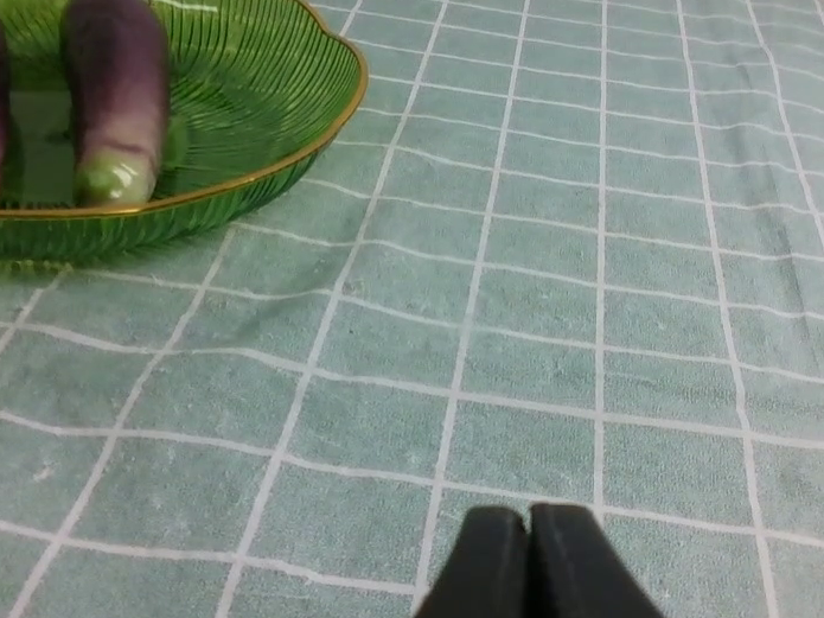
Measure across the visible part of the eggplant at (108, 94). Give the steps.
Physical size ≈ 3.7 cm
Edge pixels: (70, 95), (168, 93)
Size in pixels = sqrt((168 - 70)^2 + (95 - 93)^2) = 98 px
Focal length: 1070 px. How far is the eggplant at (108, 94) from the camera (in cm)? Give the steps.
Distance = focal length * physical size / size in pixels = 1070 * 3.7 / 98 = 40.4 cm
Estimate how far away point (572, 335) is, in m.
0.389
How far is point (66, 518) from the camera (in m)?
0.291
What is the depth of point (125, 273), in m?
0.384
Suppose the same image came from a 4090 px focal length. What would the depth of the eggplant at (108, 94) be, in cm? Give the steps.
Distance = focal length * physical size / size in pixels = 4090 * 3.7 / 98 = 154.4 cm
